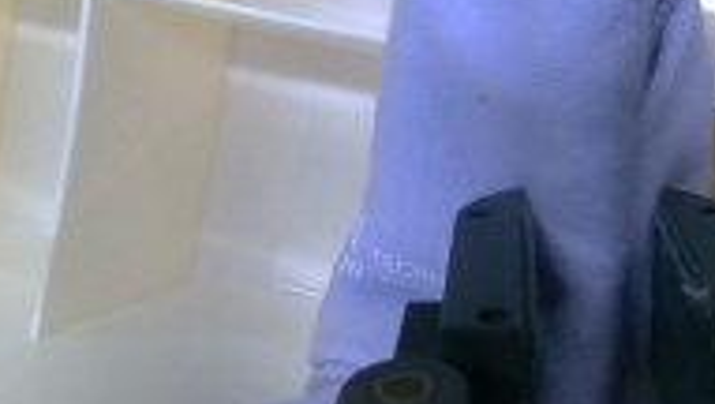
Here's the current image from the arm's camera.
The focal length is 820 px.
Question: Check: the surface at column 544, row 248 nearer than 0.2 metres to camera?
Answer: yes

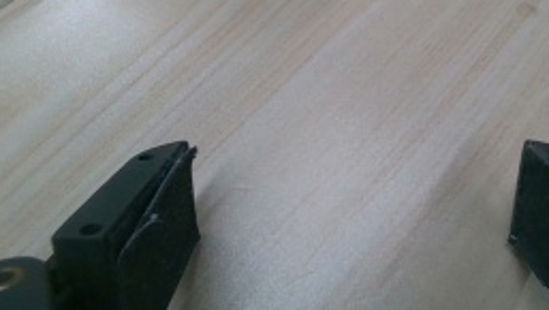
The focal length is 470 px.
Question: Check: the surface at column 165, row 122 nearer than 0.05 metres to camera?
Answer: no

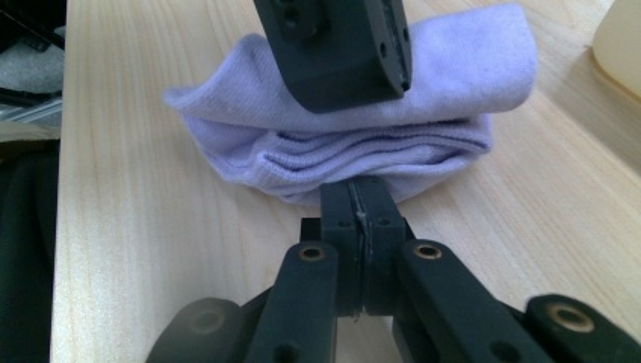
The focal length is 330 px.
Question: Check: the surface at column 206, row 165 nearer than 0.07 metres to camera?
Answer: no

